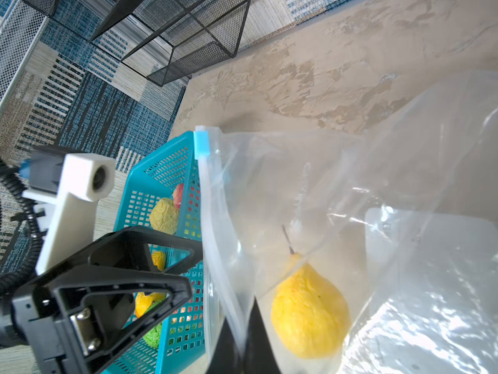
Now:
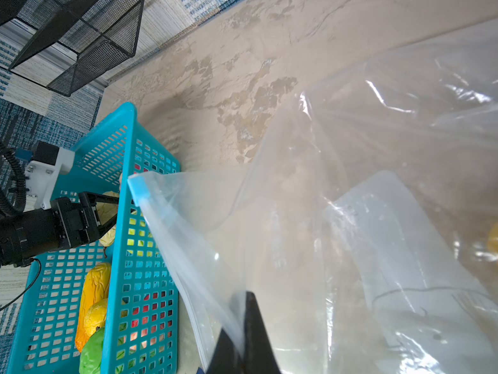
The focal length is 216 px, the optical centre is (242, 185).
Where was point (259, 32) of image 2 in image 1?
[380, 41]
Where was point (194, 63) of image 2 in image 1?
[292, 67]
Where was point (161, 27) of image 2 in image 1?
[257, 25]
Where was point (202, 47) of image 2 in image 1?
[303, 51]
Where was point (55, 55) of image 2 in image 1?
[153, 47]
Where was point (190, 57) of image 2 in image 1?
[287, 60]
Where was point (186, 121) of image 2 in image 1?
[278, 127]
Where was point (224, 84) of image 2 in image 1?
[328, 94]
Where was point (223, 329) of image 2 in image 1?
on the gripper
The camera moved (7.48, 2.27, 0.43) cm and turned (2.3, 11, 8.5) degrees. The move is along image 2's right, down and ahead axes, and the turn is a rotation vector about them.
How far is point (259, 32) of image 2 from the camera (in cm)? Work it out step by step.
In image 1: (380, 41)
Lens distortion: small, but non-square pixels can throw off triangulation
Estimated depth ≈ 32.8 cm
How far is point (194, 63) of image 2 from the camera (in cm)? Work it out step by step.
In image 1: (292, 67)
Lens distortion: small, but non-square pixels can throw off triangulation
Estimated depth ≈ 40.7 cm
